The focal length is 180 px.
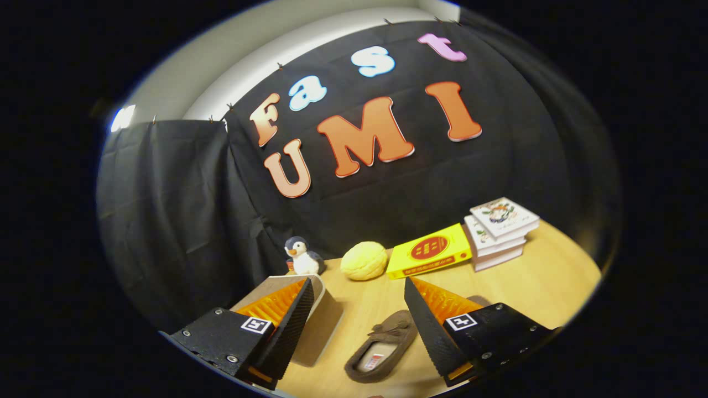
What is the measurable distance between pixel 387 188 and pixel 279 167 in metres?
0.639

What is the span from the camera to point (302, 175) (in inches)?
36.11

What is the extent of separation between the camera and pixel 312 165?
877 mm

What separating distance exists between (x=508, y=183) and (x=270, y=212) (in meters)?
1.372

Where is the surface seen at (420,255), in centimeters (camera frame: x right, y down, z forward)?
(19.6, 18.3, 54.3)

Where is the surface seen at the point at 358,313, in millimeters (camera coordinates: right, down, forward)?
(-3, 344, 426)

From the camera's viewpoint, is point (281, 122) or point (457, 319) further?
point (281, 122)

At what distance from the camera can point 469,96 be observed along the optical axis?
0.550m

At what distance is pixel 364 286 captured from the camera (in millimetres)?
557

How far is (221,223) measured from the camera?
0.892m

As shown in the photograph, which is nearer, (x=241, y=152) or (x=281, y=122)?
(x=281, y=122)

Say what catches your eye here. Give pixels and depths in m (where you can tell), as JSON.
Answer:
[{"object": "pale yellow ball", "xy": [363, 261], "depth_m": 0.568}, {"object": "navy-and-white penguin toy", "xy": [302, 256], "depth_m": 0.709}, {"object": "dark brown shoe", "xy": [381, 348]}, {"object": "white books", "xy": [500, 229], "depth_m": 0.408}, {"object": "yellow box", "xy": [428, 252], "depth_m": 0.537}, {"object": "light wooden table", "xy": [553, 276]}]

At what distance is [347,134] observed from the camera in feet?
2.486

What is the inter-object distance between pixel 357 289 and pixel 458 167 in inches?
26.67

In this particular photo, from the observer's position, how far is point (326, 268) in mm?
767

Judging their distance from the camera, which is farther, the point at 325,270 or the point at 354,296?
the point at 325,270

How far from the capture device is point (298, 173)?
3.033 ft

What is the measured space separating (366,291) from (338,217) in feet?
1.603
